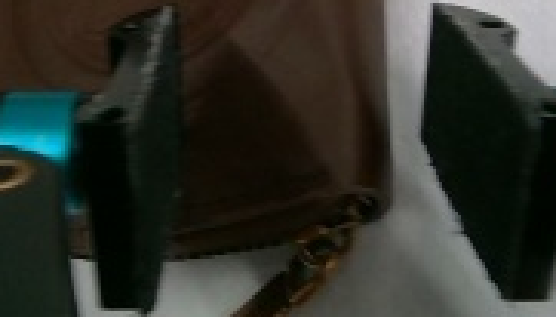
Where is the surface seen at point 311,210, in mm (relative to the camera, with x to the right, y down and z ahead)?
(5, 7, 97)

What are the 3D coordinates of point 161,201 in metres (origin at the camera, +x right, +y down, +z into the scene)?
(-0.015, 0.005, 0.086)

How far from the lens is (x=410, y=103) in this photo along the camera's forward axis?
0.123m

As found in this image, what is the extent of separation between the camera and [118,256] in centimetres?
7.7

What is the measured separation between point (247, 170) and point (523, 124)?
0.041 meters

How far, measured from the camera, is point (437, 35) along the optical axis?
0.322 feet

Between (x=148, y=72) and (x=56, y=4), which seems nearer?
(x=148, y=72)

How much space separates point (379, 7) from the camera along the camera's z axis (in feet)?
0.342

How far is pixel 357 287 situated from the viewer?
11.5 cm

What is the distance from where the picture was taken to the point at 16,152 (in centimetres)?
7.0

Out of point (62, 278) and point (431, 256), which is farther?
point (431, 256)

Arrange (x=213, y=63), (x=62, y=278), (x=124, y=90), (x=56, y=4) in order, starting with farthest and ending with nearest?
(x=56, y=4), (x=213, y=63), (x=124, y=90), (x=62, y=278)

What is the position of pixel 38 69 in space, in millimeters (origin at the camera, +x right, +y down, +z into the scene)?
(-45, -17, 122)

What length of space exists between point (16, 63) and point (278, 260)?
2.43 inches

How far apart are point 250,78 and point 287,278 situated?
0.037 m

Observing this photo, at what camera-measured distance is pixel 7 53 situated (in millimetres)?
127

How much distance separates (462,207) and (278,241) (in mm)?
28

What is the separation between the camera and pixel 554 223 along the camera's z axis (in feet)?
0.254

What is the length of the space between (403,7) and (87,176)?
0.258 feet

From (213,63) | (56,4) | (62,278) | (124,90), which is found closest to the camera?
(62,278)

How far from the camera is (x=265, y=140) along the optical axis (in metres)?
0.098

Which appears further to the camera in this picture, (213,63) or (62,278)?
(213,63)

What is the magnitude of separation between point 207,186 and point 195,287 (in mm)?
30
